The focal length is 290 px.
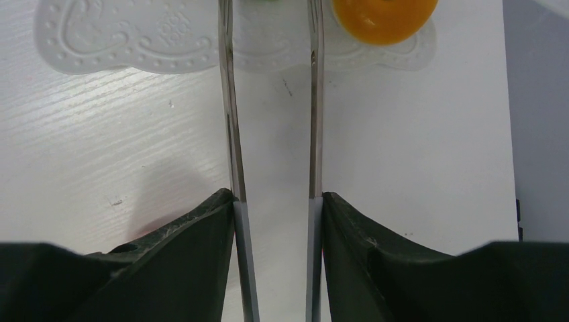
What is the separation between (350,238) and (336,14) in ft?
0.493

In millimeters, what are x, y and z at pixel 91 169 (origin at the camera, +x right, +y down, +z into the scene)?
(-134, 7, 202)

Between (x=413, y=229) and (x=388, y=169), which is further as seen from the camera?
(x=413, y=229)

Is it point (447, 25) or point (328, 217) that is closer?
point (328, 217)

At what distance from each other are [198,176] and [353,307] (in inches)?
6.44

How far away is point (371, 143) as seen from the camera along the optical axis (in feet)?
0.784

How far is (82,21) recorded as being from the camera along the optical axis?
16.6 centimetres

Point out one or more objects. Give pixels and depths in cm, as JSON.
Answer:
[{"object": "white doily plate", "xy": [134, 33], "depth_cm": 17.5}, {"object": "orange tart", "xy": [382, 17], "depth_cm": 17.8}]

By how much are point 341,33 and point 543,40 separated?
194 mm

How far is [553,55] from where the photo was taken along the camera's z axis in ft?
0.819

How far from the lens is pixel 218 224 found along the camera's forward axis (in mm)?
109

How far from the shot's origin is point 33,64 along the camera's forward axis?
0.580 ft

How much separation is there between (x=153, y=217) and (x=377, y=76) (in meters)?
0.204

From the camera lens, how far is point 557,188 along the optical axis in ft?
0.977

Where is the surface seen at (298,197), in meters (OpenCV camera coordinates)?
(0.013, 0.031, 0.241)

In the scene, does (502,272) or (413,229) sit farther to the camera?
(413,229)

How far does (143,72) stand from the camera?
0.191 m

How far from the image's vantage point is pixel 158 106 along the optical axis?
199mm
